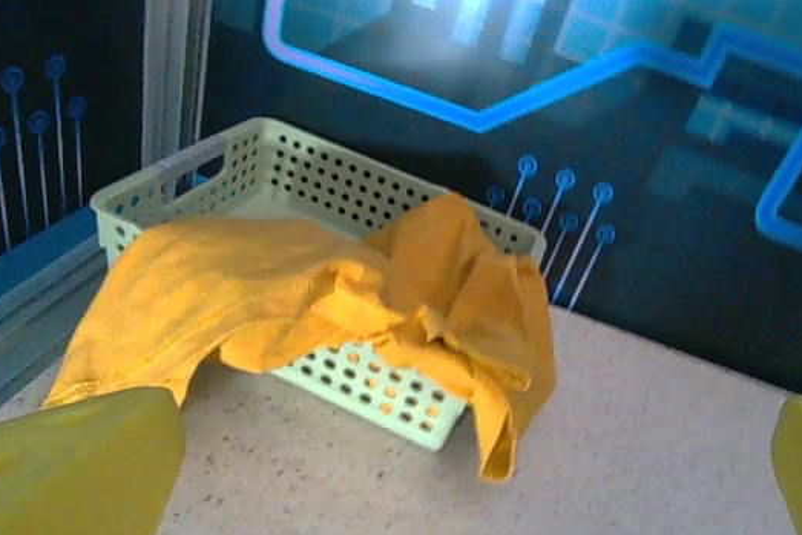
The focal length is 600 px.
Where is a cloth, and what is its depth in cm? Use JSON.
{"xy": [250, 295], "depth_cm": 31.0}
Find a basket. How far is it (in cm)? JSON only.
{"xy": [261, 167], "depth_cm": 57.9}
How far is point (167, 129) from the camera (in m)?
0.575
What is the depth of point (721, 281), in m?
0.561
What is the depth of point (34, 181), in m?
0.458
